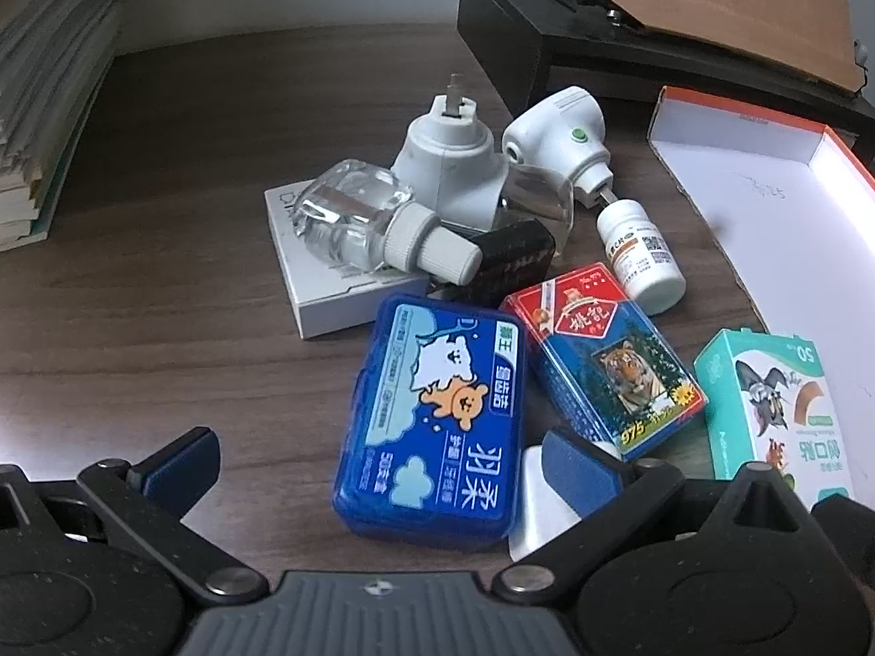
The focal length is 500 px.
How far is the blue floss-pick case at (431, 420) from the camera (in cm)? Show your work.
Actual size ~ 5.7 cm
Endpoints: (351, 412), (521, 431)
Apparent size = sqrt((521 - 351)**2 + (431 - 412)**2) = 171 px
Depth = focal length * actual size / apparent size = 500 * 5.7 / 171 = 16.7 cm
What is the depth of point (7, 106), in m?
0.190
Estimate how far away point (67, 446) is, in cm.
18.2
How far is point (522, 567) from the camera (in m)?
0.063
